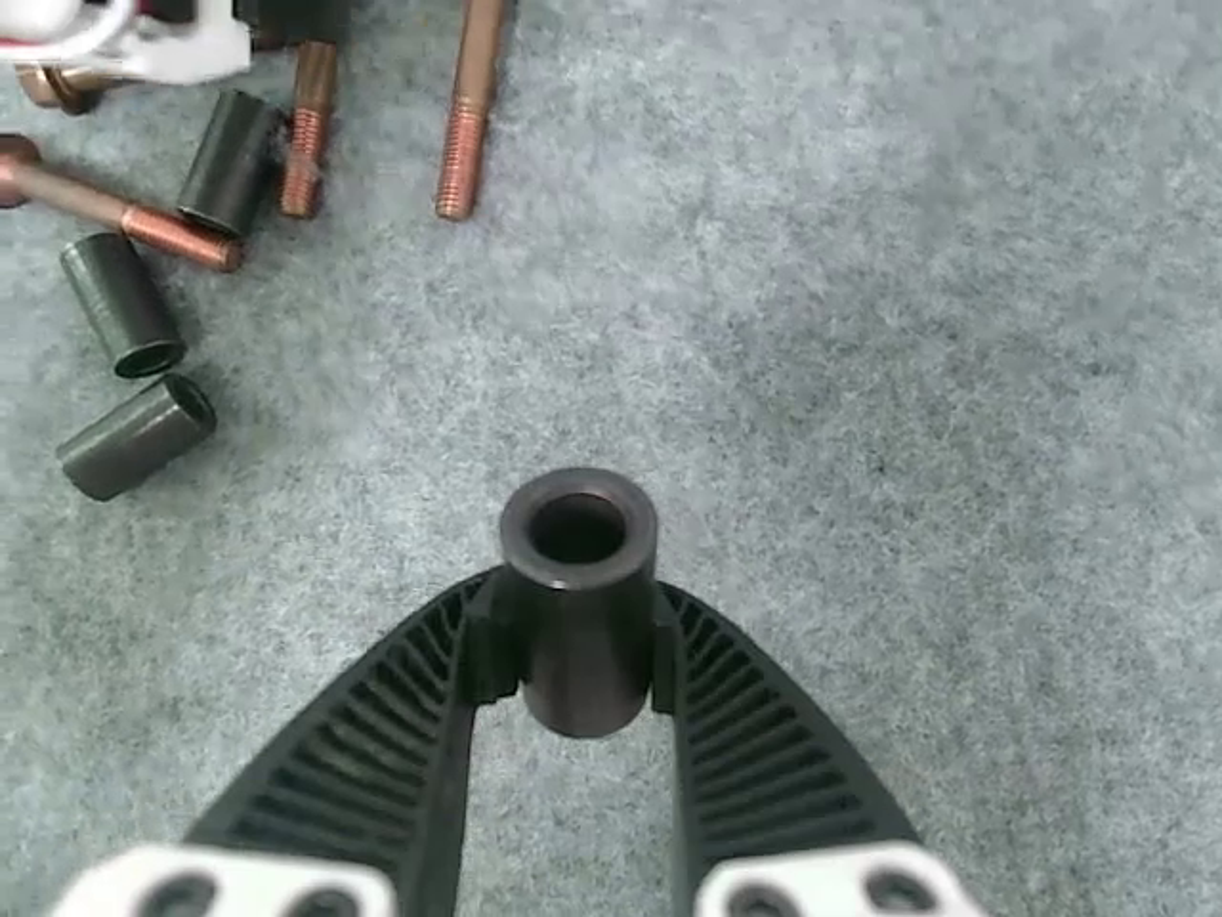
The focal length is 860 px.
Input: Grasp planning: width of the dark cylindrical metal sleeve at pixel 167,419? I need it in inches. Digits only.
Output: 0.7
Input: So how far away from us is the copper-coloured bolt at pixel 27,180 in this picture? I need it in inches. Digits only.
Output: 9.0
